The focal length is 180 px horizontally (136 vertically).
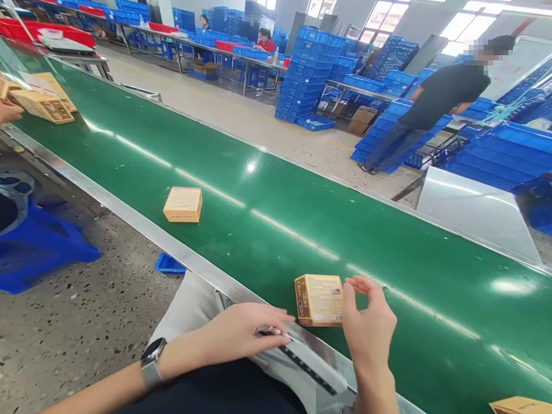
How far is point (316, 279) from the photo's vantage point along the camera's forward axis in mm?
355

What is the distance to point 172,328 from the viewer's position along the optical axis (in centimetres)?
40.5

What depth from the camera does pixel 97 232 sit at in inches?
43.58

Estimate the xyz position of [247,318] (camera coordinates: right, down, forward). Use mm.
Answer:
(-38, 195, 235)

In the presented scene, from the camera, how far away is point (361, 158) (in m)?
2.311

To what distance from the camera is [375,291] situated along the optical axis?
0.298 m

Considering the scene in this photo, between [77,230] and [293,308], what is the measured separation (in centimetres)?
147.2

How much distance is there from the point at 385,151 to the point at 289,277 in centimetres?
224.9

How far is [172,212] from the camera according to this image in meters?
0.419

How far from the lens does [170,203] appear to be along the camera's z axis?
424mm

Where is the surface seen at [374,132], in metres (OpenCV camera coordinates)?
(1.111, -1.115, 2.148)

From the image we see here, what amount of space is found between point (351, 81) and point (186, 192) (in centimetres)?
340.0

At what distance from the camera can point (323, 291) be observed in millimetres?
342

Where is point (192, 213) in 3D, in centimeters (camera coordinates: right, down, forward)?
(-20.7, 2.2, 43.1)

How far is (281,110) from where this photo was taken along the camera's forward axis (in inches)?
110.79
